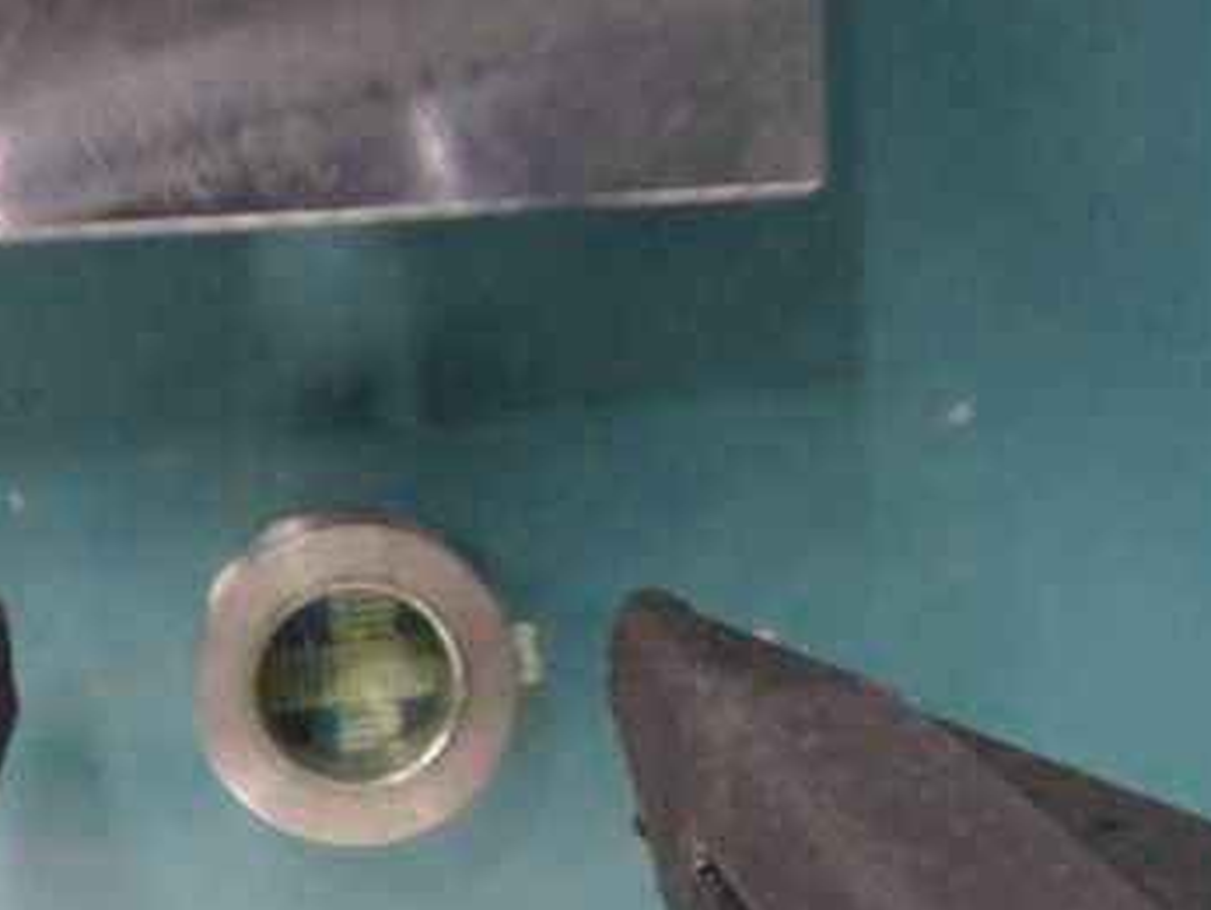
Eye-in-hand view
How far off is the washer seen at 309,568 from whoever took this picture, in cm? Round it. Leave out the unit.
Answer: 17
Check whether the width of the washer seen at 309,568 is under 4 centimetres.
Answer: yes
